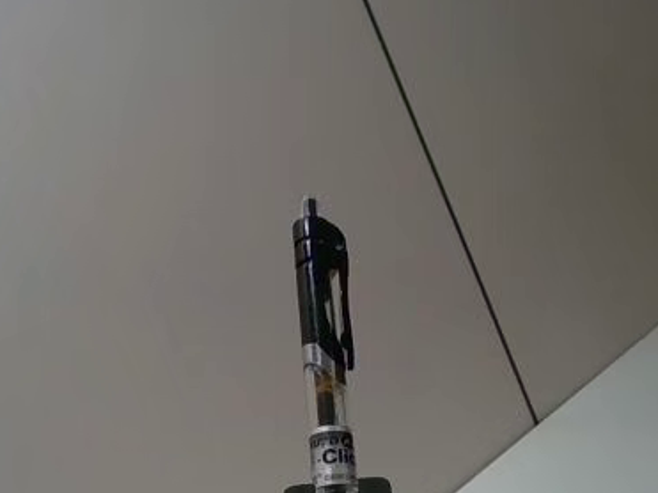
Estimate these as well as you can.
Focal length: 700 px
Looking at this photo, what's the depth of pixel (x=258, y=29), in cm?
51.8 centimetres
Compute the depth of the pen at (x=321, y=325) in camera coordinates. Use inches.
7.3 inches
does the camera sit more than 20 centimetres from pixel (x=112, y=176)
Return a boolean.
true
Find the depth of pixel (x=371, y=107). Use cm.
56.9 centimetres
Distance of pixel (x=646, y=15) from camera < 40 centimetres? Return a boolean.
false
